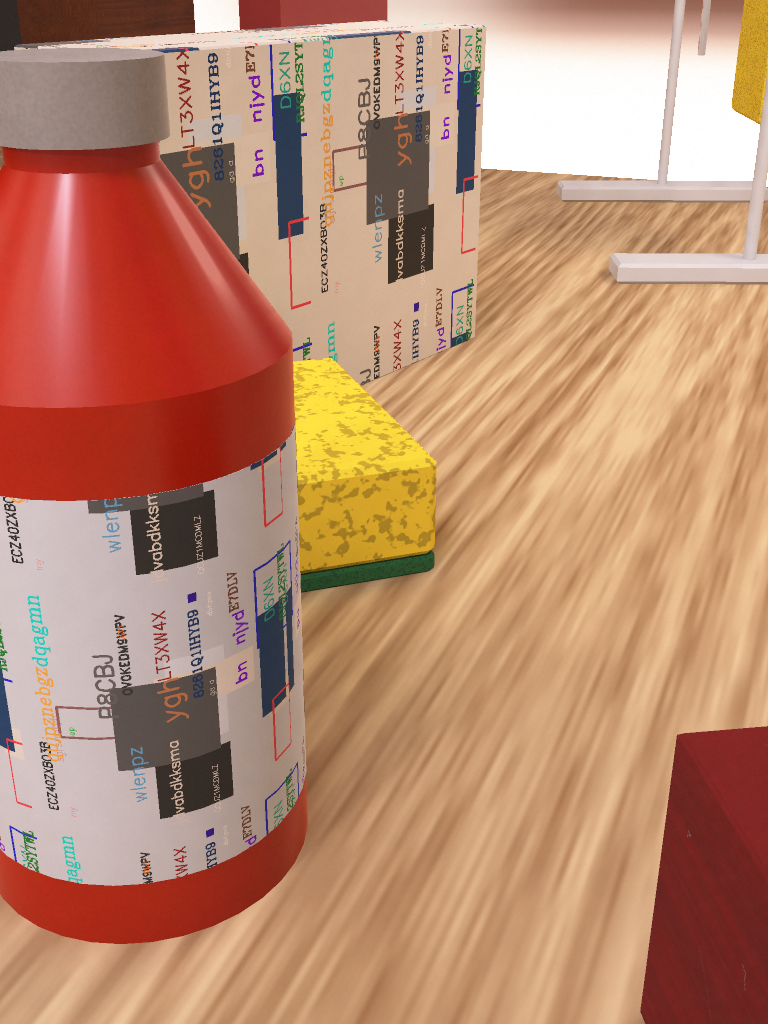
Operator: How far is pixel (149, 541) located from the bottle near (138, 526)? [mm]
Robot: 3 mm.
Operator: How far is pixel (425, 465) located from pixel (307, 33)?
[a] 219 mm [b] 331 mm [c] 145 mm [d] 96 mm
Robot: [a]
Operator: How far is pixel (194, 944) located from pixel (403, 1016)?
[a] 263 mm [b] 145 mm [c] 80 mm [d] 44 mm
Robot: [d]
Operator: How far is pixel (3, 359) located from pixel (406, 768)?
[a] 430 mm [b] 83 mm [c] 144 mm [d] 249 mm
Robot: [c]
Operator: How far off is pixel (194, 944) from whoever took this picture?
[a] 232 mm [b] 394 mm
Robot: [a]
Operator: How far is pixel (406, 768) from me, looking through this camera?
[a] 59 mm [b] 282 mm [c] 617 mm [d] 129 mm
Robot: [b]
